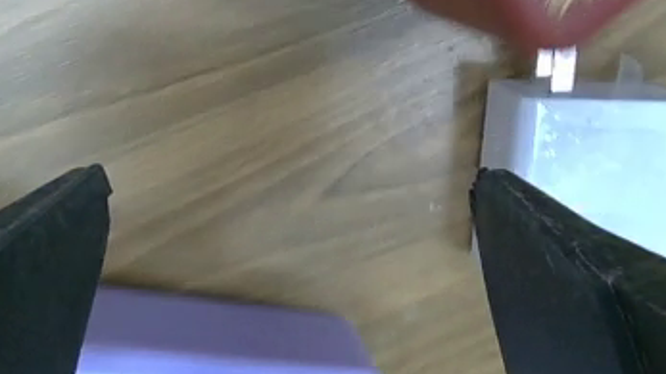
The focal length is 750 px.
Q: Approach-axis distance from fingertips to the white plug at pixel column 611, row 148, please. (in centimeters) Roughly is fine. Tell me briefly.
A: 3cm in the pointing direction.
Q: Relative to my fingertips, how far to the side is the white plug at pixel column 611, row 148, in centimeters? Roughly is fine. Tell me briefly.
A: Around 8cm to the right.
